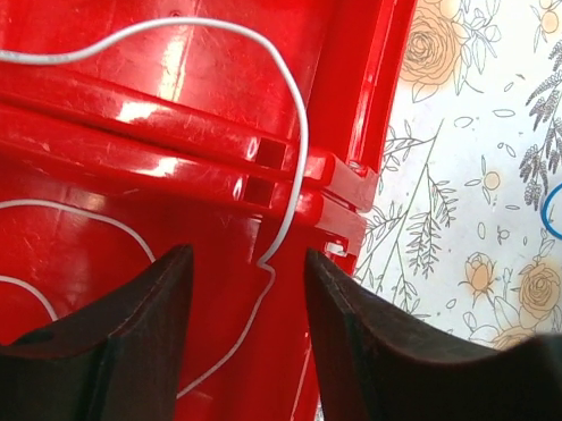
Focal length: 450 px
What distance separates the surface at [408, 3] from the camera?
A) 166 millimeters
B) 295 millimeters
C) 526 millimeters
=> A
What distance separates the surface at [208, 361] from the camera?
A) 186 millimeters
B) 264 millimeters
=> A
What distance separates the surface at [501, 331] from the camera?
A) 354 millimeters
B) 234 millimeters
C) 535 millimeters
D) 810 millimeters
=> B
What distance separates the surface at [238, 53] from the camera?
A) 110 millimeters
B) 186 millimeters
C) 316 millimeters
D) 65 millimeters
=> B
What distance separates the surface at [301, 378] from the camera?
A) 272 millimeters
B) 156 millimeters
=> B
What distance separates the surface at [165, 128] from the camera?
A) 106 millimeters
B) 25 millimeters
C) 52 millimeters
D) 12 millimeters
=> A
